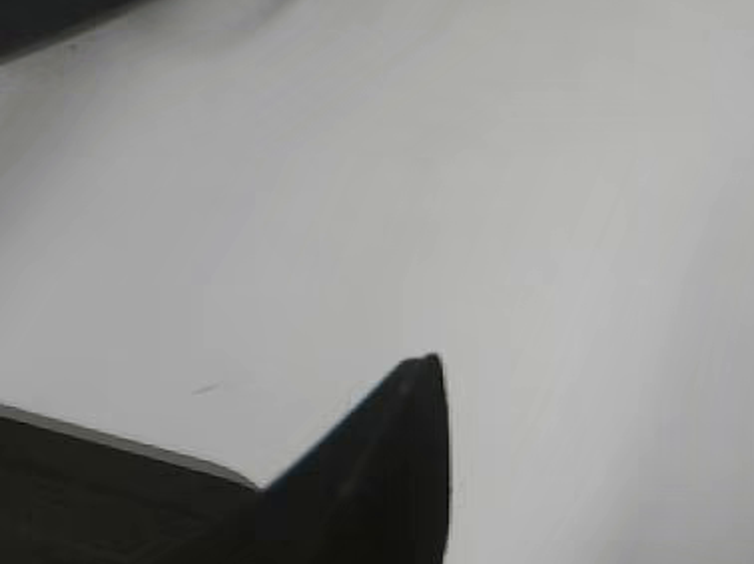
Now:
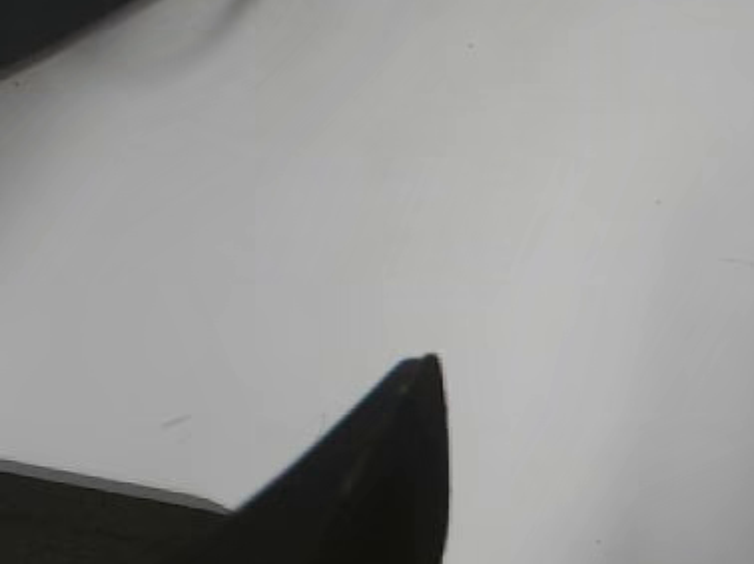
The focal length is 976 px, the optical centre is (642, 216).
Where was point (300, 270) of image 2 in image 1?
[334, 250]
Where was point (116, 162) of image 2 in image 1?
[163, 131]
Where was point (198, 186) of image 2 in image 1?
[240, 160]
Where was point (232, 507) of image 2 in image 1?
[251, 479]
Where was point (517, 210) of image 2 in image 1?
[551, 207]
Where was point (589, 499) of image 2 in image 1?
[602, 500]
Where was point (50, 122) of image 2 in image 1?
[102, 88]
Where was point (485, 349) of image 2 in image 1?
[510, 343]
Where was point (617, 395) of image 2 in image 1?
[637, 399]
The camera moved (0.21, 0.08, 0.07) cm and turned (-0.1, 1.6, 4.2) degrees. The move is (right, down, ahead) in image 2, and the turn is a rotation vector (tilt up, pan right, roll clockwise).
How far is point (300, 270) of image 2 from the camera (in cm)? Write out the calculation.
In image 1: (334, 250)
Lens distortion: small
Without the rotation = (334, 250) rotated by (0.1, -1.6, -4.2) degrees = (307, 272)
Disparity in x = 307 − 300 = 7 px, too small to triangulate
Estimated depth ≈ 39.0 cm
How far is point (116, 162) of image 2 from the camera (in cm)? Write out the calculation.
In image 1: (163, 131)
Lens distortion: small
Without the rotation = (163, 131) rotated by (0.1, -1.6, -4.2) degrees = (124, 165)
Disparity in x = 124 − 116 = 8 px, too small to triangulate
Estimated depth ≈ 41.6 cm
